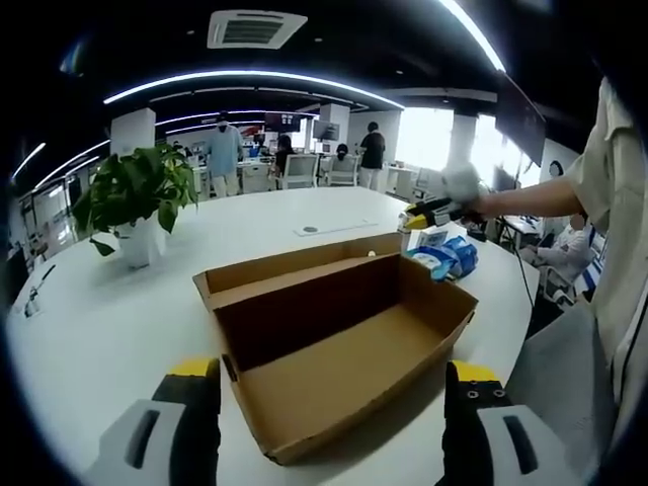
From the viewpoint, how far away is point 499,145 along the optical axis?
2.805 m

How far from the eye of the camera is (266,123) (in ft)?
8.383

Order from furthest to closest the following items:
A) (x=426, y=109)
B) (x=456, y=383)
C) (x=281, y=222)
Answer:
(x=426, y=109)
(x=281, y=222)
(x=456, y=383)

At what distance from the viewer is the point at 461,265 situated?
1.510 ft

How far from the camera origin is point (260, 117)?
4990 mm

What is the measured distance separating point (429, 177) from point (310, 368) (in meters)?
4.624

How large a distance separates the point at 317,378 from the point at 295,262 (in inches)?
9.07

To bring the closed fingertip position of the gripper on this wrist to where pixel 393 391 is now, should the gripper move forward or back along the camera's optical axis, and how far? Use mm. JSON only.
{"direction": "forward", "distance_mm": 36}

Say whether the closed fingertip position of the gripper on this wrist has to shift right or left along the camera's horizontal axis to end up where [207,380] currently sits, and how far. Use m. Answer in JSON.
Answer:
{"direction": "left", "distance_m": 0.057}

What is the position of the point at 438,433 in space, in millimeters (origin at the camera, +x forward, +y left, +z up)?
(162, -119, -193)

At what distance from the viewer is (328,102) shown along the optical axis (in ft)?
15.796

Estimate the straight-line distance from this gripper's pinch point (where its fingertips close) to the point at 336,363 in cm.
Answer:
14.6

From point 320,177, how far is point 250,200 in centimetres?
279.7

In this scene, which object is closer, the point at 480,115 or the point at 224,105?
the point at 480,115

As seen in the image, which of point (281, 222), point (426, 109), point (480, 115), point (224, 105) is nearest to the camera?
point (281, 222)

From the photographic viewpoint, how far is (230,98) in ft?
12.546

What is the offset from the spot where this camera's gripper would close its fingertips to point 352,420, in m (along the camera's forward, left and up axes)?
(0.012, -0.018, -0.074)

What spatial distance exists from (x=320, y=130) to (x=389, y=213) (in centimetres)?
322.6

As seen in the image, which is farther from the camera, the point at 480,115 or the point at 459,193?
the point at 480,115

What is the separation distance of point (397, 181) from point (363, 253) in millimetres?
4687

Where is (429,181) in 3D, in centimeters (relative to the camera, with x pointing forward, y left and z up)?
(388.6, -199.0, 171.2)

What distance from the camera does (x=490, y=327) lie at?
1.028 feet

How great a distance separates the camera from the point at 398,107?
4.245 m

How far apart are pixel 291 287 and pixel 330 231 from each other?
40.8 centimetres

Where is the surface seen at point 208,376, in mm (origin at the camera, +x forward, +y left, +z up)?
(79, 61, -54)

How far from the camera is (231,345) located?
8.37 inches

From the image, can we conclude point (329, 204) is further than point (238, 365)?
Yes
